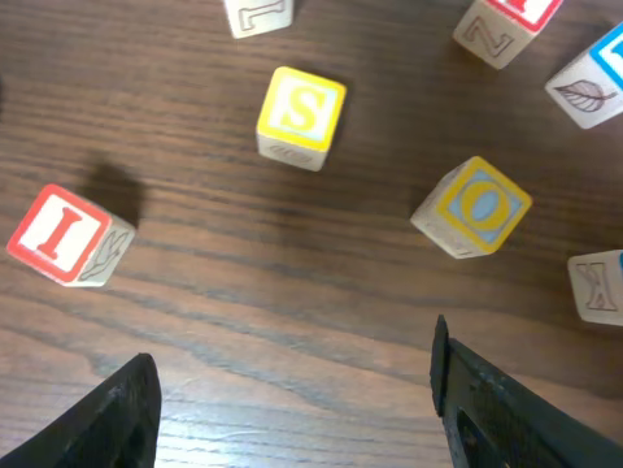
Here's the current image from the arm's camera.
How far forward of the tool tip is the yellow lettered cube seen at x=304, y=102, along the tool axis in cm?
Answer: 10.3
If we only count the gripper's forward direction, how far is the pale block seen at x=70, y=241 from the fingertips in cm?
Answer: 7.1
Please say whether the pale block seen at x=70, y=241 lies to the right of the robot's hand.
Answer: No.
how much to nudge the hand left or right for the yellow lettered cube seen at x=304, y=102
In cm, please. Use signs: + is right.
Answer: 0.7
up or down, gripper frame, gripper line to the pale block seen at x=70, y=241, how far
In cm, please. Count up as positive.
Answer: 0.2
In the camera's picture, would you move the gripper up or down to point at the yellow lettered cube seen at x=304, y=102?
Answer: up
